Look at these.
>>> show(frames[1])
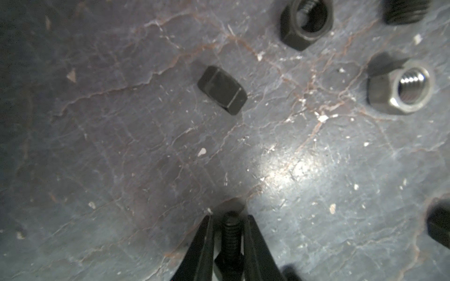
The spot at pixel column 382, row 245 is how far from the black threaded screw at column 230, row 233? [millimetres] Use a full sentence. Between the black threaded screw at column 230, row 233 and the spot at pixel column 382, row 245, the distance is 106 mm.
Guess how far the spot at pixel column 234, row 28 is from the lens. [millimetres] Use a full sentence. The depth of the spot at pixel column 234, row 28 is 81 mm.
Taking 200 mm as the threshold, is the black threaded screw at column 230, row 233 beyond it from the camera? No
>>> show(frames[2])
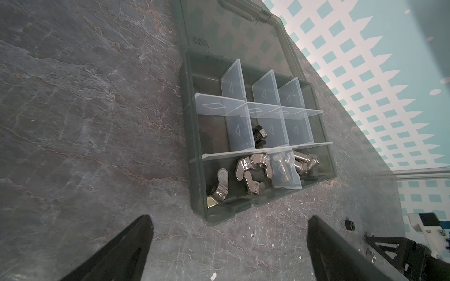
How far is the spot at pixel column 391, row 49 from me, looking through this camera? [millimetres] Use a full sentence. The distance between the camera and the spot at pixel column 391, row 49 comes out to 433 mm.
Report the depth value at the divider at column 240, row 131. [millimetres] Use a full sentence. The z-distance from the camera to the divider at column 240, row 131 is 228 mm.
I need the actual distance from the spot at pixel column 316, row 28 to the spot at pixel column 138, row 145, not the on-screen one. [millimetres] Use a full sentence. In the real scene, the spot at pixel column 316, row 28 and the spot at pixel column 138, row 145 are separated by 552 mm, point to point.
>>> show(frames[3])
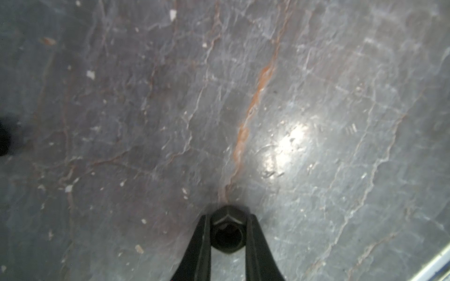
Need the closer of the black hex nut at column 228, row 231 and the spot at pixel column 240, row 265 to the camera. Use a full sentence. Of the black hex nut at column 228, row 231 and the spot at pixel column 240, row 265, the one in front from the camera's view is the spot at pixel column 240, row 265.
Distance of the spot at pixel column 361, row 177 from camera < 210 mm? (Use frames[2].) No
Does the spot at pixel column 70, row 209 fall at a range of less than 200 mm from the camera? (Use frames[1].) Yes
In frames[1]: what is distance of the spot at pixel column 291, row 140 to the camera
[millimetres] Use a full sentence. Looking through the camera, the spot at pixel column 291, row 140 is about 92 mm away.
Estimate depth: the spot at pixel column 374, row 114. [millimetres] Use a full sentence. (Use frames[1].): The distance from the camera to the spot at pixel column 374, row 114 is 92 mm.
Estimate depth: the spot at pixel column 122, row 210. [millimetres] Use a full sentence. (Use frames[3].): The spot at pixel column 122, row 210 sits 96 mm from the camera.
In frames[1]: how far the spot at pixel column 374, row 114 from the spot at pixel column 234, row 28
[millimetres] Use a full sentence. The distance of the spot at pixel column 374, row 114 from the spot at pixel column 234, row 28 is about 92 mm.
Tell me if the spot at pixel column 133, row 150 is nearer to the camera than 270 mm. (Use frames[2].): Yes
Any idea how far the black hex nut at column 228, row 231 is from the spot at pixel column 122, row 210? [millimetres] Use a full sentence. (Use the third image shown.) The vector from the black hex nut at column 228, row 231 to the spot at pixel column 122, row 210 has a length of 66 mm.
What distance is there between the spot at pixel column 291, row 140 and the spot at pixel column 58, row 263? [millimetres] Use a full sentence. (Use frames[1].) The direct distance between the spot at pixel column 291, row 140 and the spot at pixel column 58, row 263 works out to 158 mm.
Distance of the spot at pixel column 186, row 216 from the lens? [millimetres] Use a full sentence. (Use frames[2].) Measured from the camera, the spot at pixel column 186, row 216 is 194 mm away.
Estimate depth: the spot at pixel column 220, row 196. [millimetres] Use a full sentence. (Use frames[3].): Measured from the camera, the spot at pixel column 220, row 196 is 96 mm away.
